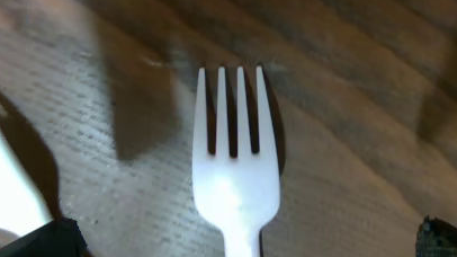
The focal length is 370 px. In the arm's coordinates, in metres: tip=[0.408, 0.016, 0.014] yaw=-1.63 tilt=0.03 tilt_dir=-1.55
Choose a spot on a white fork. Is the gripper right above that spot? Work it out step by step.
White fork: pixel (235, 182)
Where the gripper would land: (240, 189)
Offset right in the image ~ -0.001 m
Offset up in the image ~ 0.003 m
Image right, in the arm's axes = (cos(yaw), sin(yaw)) = (cos(-1.63), sin(-1.63)) = (-0.059, -0.998)
Image up, in the arm's axes = (-sin(yaw), cos(yaw)) = (0.998, -0.059)
Move = offset right * image right + offset up * image up = -0.001 * (-0.059, -0.998) + 0.003 * (0.998, -0.059) = (0.003, 0.001) m
Target = tip + move = (0.408, 0.016) + (0.003, 0.001) = (0.411, 0.017) m
Distance to move = sqrt(0.003**2 + 0.001**2) = 0.003 m
Lined up (within 0.02 m)? 0.003 < 0.02, so yes
